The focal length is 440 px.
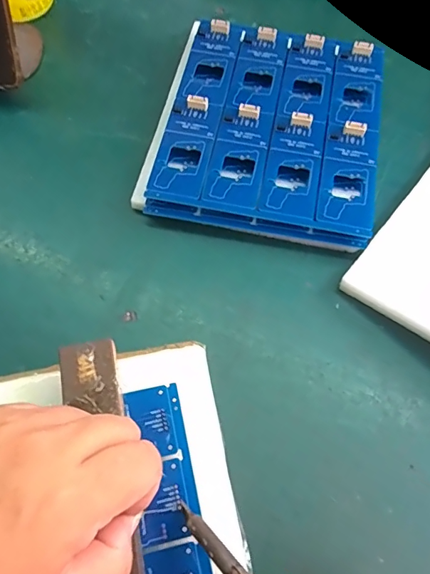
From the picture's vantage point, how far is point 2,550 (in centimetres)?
14.9

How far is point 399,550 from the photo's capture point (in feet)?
0.807

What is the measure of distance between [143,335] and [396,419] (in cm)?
17.0

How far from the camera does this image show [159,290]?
0.304m

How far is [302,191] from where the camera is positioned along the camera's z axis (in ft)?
1.029

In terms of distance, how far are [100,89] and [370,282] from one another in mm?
279

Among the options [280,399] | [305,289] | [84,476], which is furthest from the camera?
[305,289]

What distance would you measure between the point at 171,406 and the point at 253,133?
8.29 inches

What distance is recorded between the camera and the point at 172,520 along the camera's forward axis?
0.752 feet

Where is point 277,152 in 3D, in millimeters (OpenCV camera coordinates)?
(47, -101, 327)

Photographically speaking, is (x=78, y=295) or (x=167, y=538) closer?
(x=167, y=538)

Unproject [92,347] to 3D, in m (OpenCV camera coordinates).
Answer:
(-0.070, 0.035, 0.248)

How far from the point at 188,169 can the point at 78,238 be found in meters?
0.095

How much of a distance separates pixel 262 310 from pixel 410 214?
131 millimetres

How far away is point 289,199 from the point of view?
31.1 centimetres

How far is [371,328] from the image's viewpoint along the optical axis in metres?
0.298

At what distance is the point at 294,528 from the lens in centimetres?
24.6

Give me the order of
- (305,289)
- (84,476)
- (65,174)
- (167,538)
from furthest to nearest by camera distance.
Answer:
(65,174)
(305,289)
(167,538)
(84,476)

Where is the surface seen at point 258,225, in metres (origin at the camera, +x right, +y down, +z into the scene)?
(0.031, -0.045, 0.316)

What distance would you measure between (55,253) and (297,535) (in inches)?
9.40

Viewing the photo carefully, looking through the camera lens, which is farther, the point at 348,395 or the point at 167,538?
the point at 348,395

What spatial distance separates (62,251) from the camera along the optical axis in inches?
12.36

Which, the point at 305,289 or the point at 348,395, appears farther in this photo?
the point at 305,289
